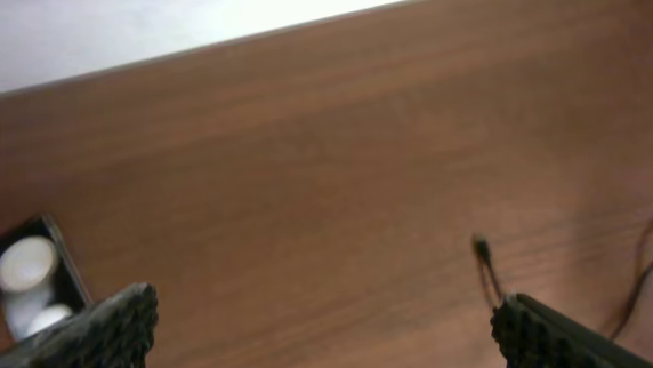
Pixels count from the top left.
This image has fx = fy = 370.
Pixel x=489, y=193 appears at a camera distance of 42.5 centimetres.
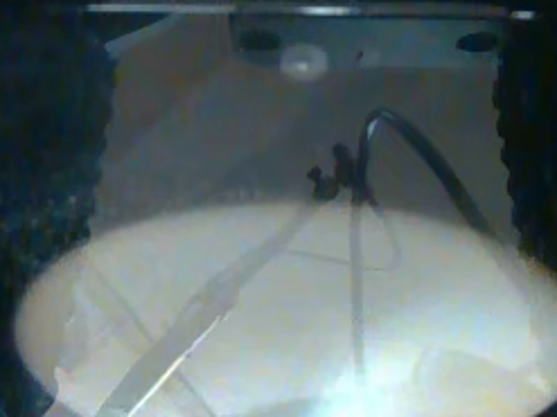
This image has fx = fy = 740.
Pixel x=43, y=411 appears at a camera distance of 8.8 centimetres.
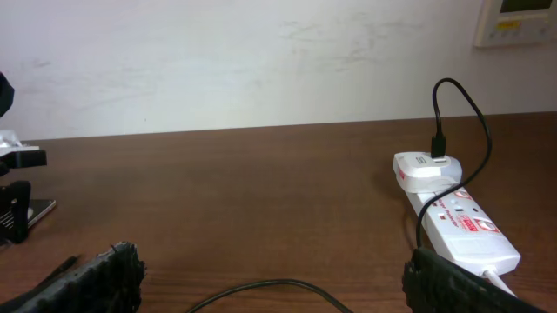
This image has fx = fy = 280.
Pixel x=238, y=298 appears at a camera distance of 27.2 centimetres.
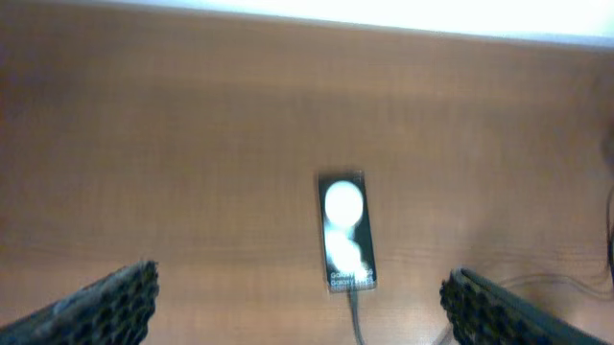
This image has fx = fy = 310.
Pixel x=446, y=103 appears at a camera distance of 53.0 centimetres.
